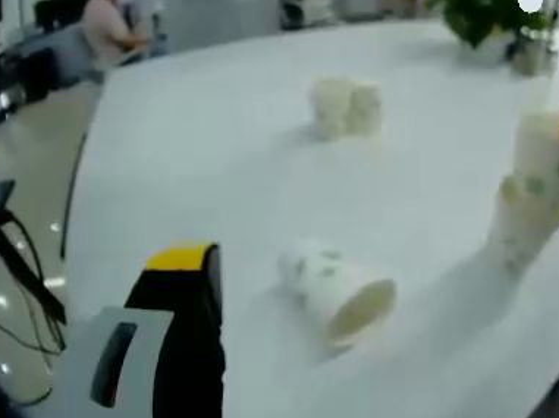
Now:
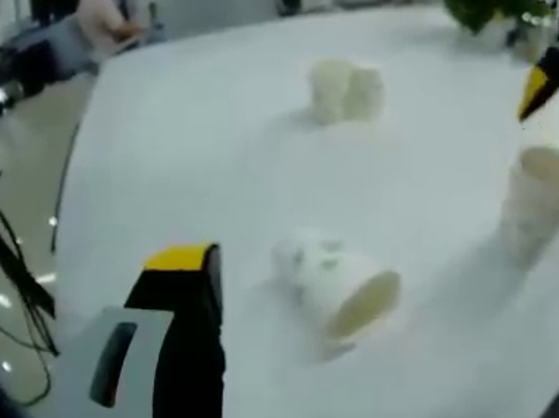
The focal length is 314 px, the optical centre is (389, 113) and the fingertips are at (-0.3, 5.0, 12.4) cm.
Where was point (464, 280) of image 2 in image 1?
[456, 290]
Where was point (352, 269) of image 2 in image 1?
[349, 277]
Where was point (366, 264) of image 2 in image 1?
[362, 273]
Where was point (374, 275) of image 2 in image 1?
[370, 282]
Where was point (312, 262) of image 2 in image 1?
[313, 270]
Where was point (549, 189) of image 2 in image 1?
[540, 202]
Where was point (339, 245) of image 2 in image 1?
[338, 255]
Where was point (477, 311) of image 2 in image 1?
[470, 319]
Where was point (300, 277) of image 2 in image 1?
[301, 285]
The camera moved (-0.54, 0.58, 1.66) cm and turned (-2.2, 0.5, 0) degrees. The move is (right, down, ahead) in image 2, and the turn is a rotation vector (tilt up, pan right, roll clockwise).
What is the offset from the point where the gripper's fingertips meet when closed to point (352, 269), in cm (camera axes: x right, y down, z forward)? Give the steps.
In image 1: (349, 277)
Lens distortion: too large to triangulate
Depth ≈ 19.4 cm
Right of the camera ≈ -2.5 cm
Down from the camera ≈ 10.6 cm
From the fingertips = (right, down, depth) − fingertips = (-2.5, 10.6, 19.4) − (-0.3, 5.0, 12.4) = (-2.2, 5.6, 7.0) cm
If I closed now, would that point be between the fingertips? no
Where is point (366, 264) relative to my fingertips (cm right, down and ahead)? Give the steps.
In image 1: (362, 273)
Lens distortion: too large to triangulate
Depth ≈ 20.2 cm
Right of the camera ≈ -1.7 cm
Down from the camera ≈ 10.6 cm
From the fingertips = (right, down, depth) − fingertips = (-1.7, 10.6, 20.2) − (-0.3, 5.0, 12.4) = (-1.4, 5.6, 7.8) cm
If I closed now, would that point be between the fingertips? no
